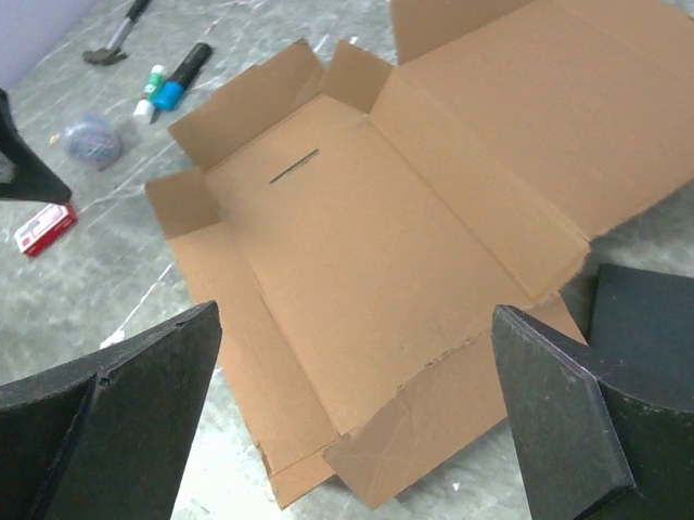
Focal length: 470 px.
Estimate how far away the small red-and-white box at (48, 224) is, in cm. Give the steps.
Real size ≈ 7.6 cm
Endpoints: (19, 249), (71, 206)
Size in the image = sqrt((71 - 19)^2 + (249 - 206)^2) = 67 px
Depth = focal length * real size / size in the image = 470 * 7.6 / 67 = 53.3 cm
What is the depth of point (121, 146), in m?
0.582
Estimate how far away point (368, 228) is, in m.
0.429
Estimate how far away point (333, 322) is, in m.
0.398
